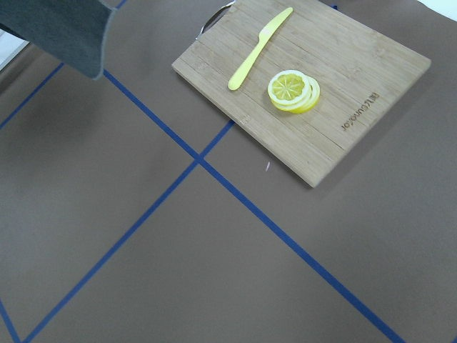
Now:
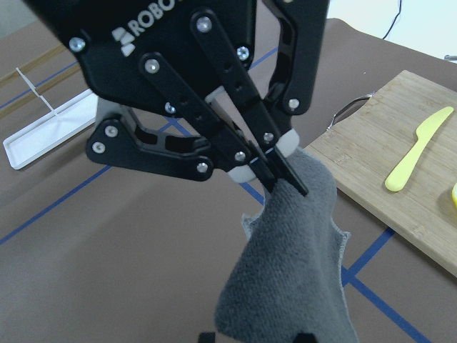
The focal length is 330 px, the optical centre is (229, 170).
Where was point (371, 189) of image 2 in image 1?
[219, 90]
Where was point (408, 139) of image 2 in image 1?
[253, 42]
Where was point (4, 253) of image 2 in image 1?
out of view
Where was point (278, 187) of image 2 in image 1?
moved
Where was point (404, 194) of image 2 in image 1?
[241, 91]
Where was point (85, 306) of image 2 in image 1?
[26, 204]
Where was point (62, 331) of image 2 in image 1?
[13, 223]
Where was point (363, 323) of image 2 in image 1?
[204, 188]
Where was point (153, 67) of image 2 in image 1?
out of view
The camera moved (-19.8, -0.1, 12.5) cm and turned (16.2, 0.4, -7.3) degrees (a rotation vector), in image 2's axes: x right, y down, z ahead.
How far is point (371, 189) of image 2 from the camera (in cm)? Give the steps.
Same point in image 1: (219, 90)
Lens distortion: small
With the camera's turn undone = (219, 90) rotated by (-16.2, -0.4, 7.3) degrees = (221, 184)
Shift in x = 221 - 371 = -150 px
Pixels from centre = 221 - 229 = -8 px
Depth = (focal length · move right - pixels from centre · move ahead) / shift = (330 · (-19.8) - (-8) · 12.5) / (-150) = (-6534 - (-100)) / (-150) = -6434 / (-150) = 42.9 cm
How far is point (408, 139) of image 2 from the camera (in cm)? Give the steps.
Same point in image 1: (253, 42)
Lens distortion: small
With the camera's turn undone = (253, 42) rotated by (-16.2, -0.4, 7.3) degrees = (259, 145)
Shift in x = 259 - 408 = -149 px
Pixels from centre = 259 - 229 = 30 px
Depth = (focal length · move right - pixels from centre · move ahead) / shift = (330 · (-19.8) - 30 · 12.5) / (-149) = (-6534 - 375) / (-149) = -6909 / (-149) = 46.4 cm
